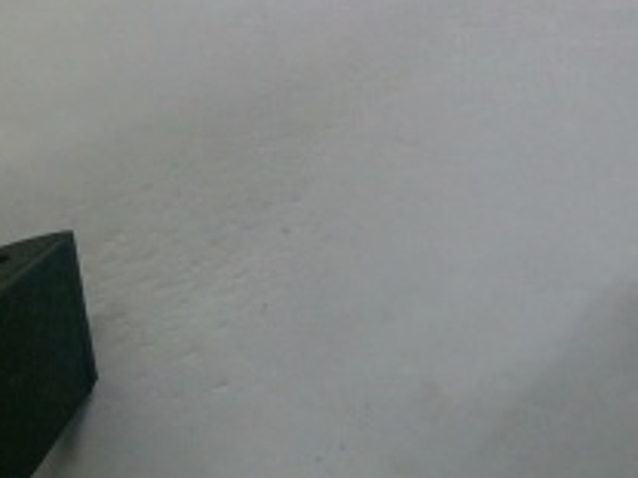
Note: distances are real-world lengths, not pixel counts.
Operator: Give an estimate of the distance between point x=139, y=102 and point x=289, y=127.
Robot: 27 millimetres
Operator: Please compute the straight-line distance between point x=130, y=277 and point x=532, y=78.
Robot: 79 millimetres
Operator: What's the distance to point x=139, y=102 from the camera position?
Robot: 122 millimetres
Operator: How far off is point x=354, y=268 from point x=553, y=176?
Robot: 39 millimetres
Operator: How far does the camera sit from point x=532, y=78?
Robot: 123 millimetres
Operator: What's the distance from my viewpoint to point x=354, y=268?
Robot: 106 millimetres
Operator: distance from camera to point x=289, y=127?
Robot: 119 millimetres
